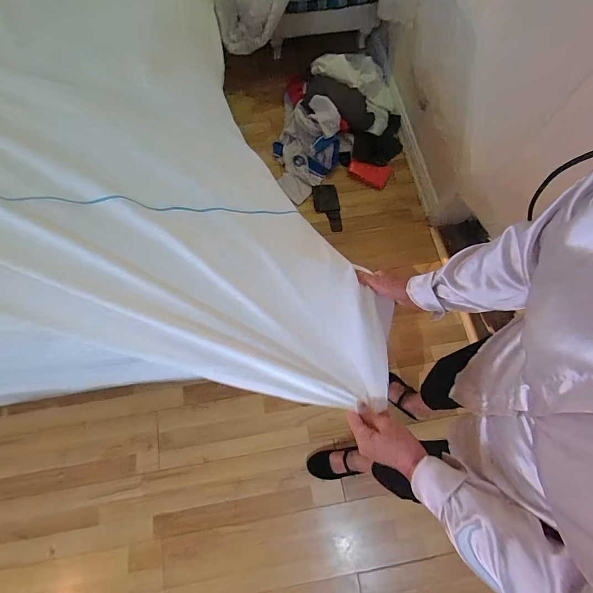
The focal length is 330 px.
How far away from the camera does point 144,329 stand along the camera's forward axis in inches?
25.07

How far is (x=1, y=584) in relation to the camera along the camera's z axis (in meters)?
0.991

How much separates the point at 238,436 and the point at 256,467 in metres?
0.116

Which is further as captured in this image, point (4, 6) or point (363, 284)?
point (4, 6)

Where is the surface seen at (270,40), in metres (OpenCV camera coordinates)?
(-0.119, -1.155, 1.512)

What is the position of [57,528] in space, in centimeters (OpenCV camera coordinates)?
(-75.1, 72.9, 105.4)

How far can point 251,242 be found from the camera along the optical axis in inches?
30.53

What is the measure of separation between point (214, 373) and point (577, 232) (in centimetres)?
53.0

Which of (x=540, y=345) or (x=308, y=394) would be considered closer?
(x=540, y=345)

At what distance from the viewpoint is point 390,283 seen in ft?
2.090

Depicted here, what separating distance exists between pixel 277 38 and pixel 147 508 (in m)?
1.958

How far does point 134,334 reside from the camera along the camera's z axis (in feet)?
2.098

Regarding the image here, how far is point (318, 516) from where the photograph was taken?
1.080 m

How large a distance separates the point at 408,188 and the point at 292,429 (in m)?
1.085

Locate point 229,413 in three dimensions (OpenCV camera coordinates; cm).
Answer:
(-23.4, 41.0, 117.5)

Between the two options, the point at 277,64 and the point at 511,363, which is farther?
the point at 277,64

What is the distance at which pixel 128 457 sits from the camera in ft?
3.638

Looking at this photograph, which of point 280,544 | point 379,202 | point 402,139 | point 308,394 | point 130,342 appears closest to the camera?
point 308,394

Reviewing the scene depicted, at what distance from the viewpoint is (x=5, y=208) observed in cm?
75.5

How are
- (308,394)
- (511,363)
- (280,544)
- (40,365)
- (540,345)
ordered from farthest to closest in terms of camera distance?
(280,544), (40,365), (308,394), (511,363), (540,345)

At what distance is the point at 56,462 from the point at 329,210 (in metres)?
1.353

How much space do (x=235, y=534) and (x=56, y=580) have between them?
21.31 inches

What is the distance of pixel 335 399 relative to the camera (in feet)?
1.766
